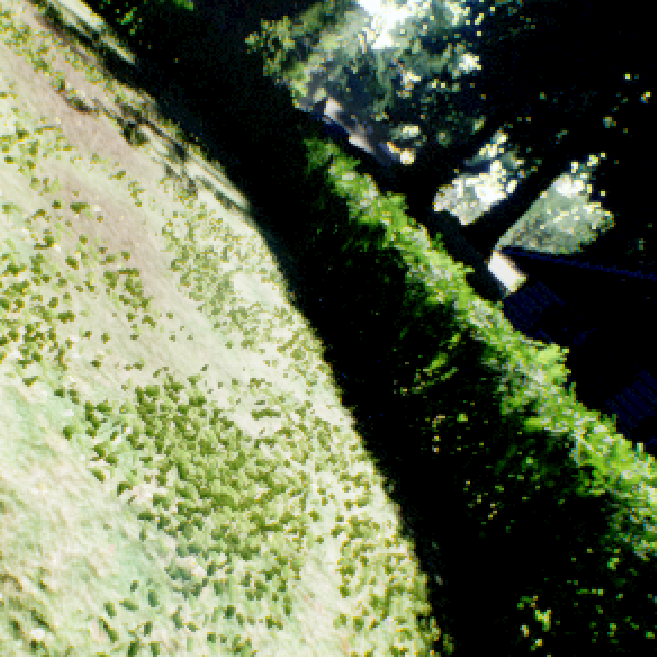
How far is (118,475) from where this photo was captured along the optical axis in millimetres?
5000

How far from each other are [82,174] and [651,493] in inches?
341

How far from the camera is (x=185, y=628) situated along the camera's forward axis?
14.7ft

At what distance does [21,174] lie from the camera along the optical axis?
7.97 m

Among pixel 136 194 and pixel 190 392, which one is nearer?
pixel 190 392

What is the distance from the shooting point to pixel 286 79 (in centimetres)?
7563

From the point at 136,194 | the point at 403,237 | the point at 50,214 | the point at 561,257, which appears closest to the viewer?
the point at 50,214

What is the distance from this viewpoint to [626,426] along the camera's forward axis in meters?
18.1

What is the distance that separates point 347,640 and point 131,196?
7.48 m

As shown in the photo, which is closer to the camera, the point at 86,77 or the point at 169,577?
the point at 169,577

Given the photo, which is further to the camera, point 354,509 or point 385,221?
point 385,221

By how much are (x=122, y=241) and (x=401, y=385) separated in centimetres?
561

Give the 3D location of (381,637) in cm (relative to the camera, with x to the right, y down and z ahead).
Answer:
(46, 291, 661)

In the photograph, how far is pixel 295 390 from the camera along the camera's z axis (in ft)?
31.5

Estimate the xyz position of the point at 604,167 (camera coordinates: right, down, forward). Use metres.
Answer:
(19.08, -11.10, 57.92)

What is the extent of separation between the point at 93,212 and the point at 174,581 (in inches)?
220

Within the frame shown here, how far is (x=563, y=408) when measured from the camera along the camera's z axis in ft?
32.9

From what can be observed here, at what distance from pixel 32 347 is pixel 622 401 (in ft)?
53.3

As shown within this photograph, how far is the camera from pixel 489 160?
85036 millimetres

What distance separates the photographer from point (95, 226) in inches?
336

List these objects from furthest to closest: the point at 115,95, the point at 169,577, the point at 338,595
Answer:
the point at 115,95 → the point at 338,595 → the point at 169,577

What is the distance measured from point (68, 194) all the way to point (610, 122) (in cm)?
6002

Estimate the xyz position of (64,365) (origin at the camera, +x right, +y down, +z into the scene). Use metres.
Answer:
(-2.08, 0.29, 5.36)
